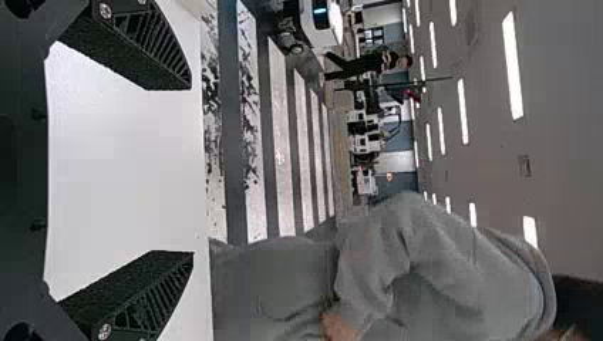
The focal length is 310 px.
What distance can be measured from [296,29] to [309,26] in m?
0.16

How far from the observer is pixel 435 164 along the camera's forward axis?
26.057 feet

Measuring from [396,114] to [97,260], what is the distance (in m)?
8.43

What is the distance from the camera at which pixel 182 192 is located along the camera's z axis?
55.0cm

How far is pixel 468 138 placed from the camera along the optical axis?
5.71 meters

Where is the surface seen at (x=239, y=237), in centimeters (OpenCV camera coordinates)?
(-50.2, 51.9, 232.7)

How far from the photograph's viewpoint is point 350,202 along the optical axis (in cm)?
742.9

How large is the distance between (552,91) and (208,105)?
3108mm

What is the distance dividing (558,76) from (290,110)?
271.8 cm

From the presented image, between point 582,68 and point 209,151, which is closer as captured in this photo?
point 209,151

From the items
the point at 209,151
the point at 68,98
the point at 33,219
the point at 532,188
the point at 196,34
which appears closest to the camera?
the point at 33,219

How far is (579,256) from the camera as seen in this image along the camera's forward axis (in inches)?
104.75

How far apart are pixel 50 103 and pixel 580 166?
3.40 m

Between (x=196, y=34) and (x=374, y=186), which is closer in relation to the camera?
(x=196, y=34)

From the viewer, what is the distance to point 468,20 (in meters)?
5.20

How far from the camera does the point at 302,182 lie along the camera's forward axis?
4.16 metres

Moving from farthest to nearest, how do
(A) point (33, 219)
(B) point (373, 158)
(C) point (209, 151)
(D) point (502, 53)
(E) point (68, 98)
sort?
(B) point (373, 158) > (D) point (502, 53) > (C) point (209, 151) > (E) point (68, 98) > (A) point (33, 219)

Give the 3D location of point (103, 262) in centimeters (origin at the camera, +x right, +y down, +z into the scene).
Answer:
(-25.6, 11.8, 38.7)

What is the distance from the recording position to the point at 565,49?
267.5 cm

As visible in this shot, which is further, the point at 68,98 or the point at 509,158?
the point at 509,158

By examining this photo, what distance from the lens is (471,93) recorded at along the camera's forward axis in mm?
5344

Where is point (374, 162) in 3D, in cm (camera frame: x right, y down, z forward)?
(190.0, -18.2, 859.6)

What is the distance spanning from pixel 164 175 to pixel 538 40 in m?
3.86
